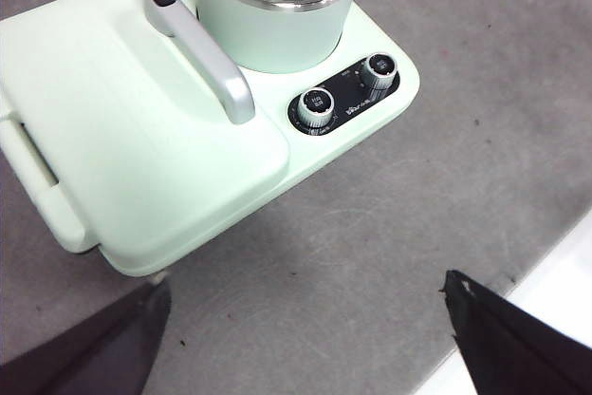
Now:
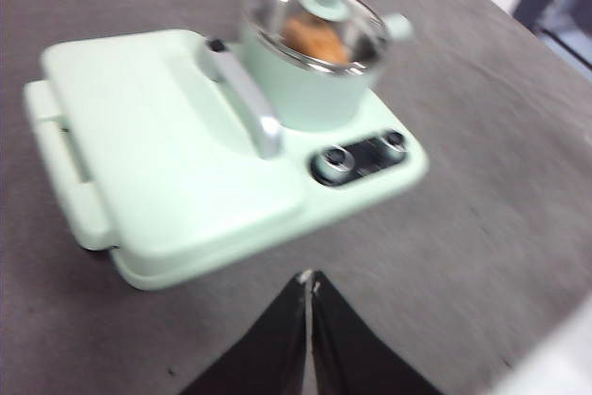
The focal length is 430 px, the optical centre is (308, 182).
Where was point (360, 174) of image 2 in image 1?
[345, 112]
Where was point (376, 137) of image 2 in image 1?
[361, 63]
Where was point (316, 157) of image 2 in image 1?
[295, 105]
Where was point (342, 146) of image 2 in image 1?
[324, 85]
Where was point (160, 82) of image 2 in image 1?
[109, 48]
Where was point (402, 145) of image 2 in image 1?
[391, 69]
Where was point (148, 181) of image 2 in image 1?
[117, 172]
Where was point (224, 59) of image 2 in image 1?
[174, 15]
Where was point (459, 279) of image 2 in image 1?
[461, 202]
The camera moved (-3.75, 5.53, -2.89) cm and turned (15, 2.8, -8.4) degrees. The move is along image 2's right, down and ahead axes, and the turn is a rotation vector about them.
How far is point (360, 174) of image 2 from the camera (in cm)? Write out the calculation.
Same point in image 1: (345, 112)
Lens distortion: small
Corrected for the turn = (345, 112) rotated by (-15, -2.8, 8.4) degrees = (325, 230)
Shift in y = 230 - 174 = 56 px
Pixels from centre = 230 - 182 = 48 px
Depth = (focal length · move down - pixels from centre · move ahead) / shift = (430 · 5.53 - 48 · (-2.89)) / 56 = (2377.9 - (-138.72)) / 56 = 2516.62 / 56 = 44.9 cm
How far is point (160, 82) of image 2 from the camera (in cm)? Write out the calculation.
Same point in image 1: (109, 48)
Lens distortion: small
Corrected for the turn = (109, 48) rotated by (-15, -2.8, 8.4) degrees = (108, 135)
Shift in y = 135 - 82 = 53 px
Pixels from centre = 135 - 182 = -47 px
Depth = (focal length · move down - pixels from centre · move ahead) / shift = (430 · 5.53 - (-47) · (-2.89)) / 53 = (2377.9 - 135.83) / 53 = 2242.07 / 53 = 42.3 cm
